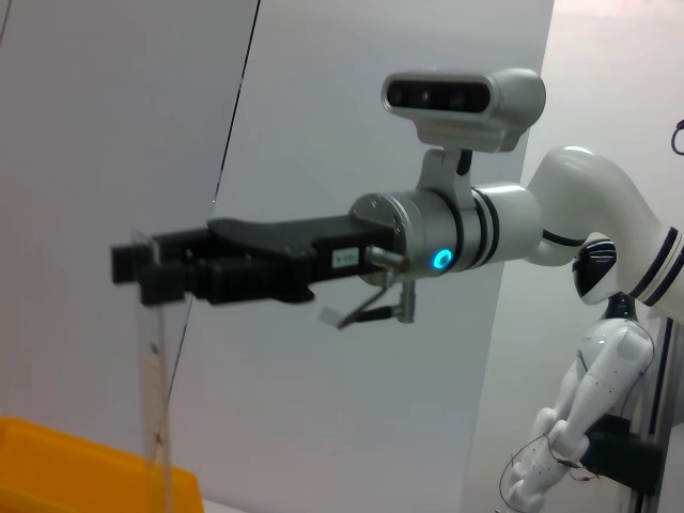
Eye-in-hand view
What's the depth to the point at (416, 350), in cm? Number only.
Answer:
81.5
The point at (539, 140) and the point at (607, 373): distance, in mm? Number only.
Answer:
1137
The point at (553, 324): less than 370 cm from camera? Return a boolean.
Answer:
True
